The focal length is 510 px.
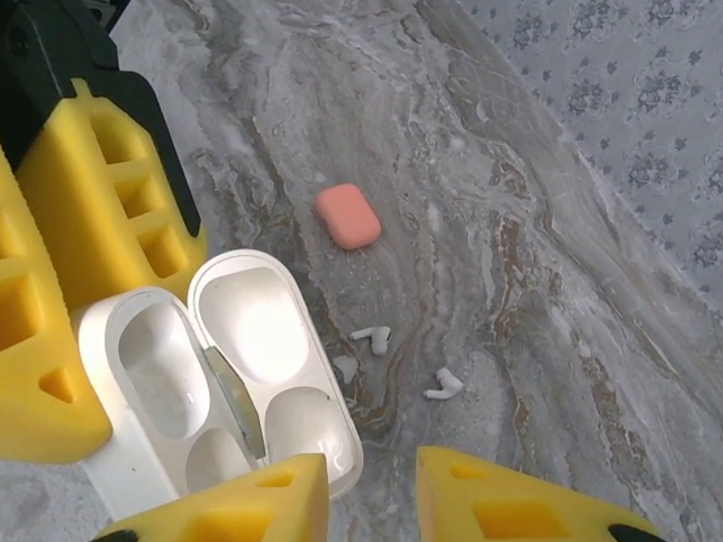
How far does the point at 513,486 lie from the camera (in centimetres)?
7.3

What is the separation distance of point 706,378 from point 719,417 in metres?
0.04

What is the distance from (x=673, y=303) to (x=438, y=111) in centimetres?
33.1

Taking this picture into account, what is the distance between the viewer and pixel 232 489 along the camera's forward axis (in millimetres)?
75

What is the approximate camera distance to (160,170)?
0.376ft

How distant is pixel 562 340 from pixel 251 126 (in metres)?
0.35

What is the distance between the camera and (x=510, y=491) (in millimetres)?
72

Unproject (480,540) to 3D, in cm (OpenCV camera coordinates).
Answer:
(1.4, 3.2, 6.0)

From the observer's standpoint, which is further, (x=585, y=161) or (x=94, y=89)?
(x=585, y=161)

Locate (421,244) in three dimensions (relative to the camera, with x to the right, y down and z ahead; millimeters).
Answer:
(55, -24, 470)

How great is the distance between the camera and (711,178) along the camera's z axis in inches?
21.06

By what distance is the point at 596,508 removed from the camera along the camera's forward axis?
0.07 m

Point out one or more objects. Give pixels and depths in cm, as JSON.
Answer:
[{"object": "orange-red case", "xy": [348, 216], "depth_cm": 43.4}, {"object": "earbuds", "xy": [374, 338], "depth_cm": 39.9}, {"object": "charging case", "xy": [156, 358], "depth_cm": 9.5}]

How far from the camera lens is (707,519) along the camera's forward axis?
16.79 inches

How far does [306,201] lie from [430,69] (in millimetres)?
265

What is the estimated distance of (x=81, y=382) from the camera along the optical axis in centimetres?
8.7

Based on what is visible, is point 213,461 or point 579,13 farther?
point 579,13

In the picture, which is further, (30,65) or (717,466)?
(717,466)
